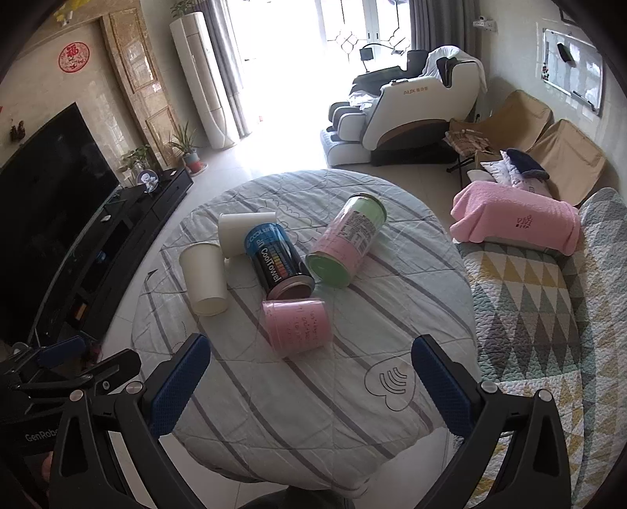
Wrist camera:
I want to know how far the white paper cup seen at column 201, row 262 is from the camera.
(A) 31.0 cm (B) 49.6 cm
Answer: A
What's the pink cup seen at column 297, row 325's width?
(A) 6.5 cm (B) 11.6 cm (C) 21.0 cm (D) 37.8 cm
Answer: A
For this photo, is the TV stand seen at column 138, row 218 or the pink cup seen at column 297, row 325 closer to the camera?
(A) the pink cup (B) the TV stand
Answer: A
